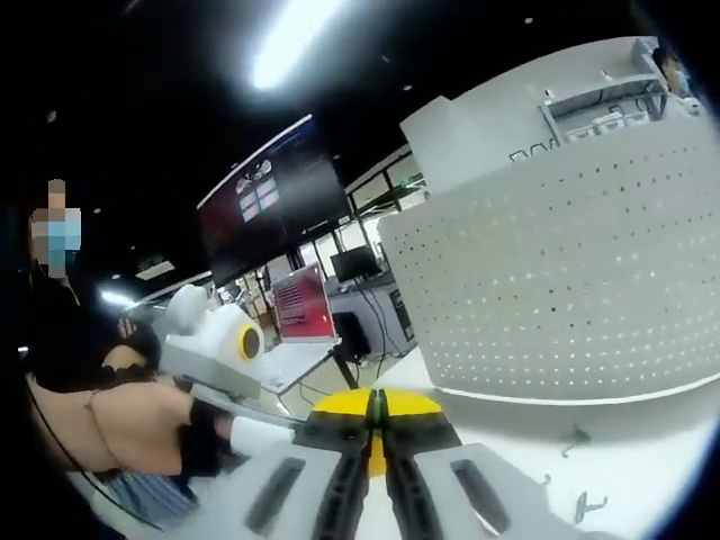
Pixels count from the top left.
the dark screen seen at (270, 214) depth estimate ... 25.4 in
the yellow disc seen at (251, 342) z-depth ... 6.0 in
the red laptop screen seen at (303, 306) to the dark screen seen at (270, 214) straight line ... 12.5 in
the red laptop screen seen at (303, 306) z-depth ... 30.0 in
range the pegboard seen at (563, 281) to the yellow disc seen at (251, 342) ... 13.3 in
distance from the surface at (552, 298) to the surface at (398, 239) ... 10.6 in
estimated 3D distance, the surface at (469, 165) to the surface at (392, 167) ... 69.5 in
